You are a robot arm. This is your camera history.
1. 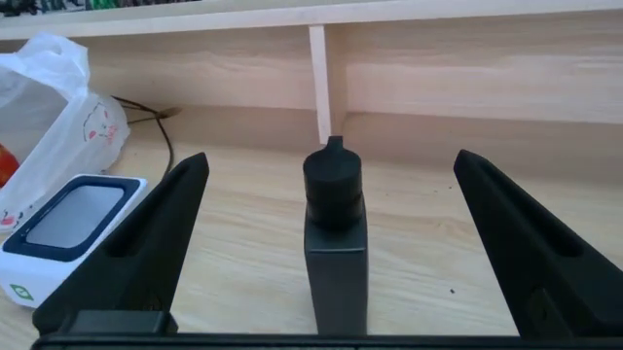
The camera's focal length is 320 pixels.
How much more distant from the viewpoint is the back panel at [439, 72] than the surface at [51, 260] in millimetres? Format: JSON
{"answer_mm": 170}

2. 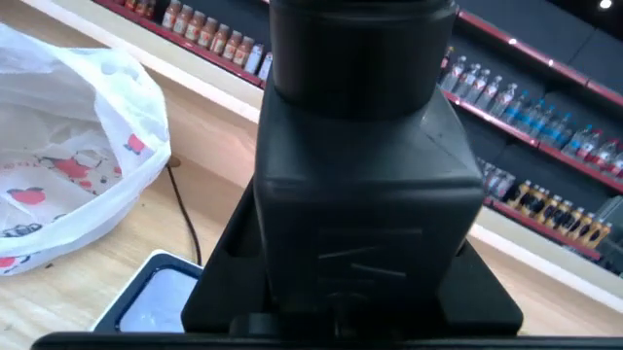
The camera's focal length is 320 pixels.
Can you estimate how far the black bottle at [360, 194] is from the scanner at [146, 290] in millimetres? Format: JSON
{"answer_mm": 257}

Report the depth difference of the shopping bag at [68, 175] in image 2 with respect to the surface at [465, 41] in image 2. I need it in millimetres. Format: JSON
{"answer_mm": -1455}

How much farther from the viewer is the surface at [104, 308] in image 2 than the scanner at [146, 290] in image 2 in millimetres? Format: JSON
{"answer_mm": 39}

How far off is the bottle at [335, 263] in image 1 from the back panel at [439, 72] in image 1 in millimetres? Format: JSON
{"answer_mm": 340}

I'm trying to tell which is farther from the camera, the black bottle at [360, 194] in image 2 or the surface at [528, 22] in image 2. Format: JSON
{"answer": "surface at [528, 22] in image 2"}

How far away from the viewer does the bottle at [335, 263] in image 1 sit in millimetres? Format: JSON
{"answer_mm": 166}

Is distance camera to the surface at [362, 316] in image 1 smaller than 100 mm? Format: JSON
{"answer": false}

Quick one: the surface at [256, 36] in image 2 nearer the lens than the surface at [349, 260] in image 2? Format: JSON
{"answer": false}

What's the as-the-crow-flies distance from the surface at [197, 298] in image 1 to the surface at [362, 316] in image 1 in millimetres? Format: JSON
{"answer_mm": 147}

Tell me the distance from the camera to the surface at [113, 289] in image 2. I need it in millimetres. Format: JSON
{"answer_mm": 305}

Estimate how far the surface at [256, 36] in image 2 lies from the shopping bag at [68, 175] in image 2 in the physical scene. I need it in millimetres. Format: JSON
{"answer_mm": 1638}

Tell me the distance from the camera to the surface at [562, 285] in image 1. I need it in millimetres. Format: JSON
{"answer_mm": 68}

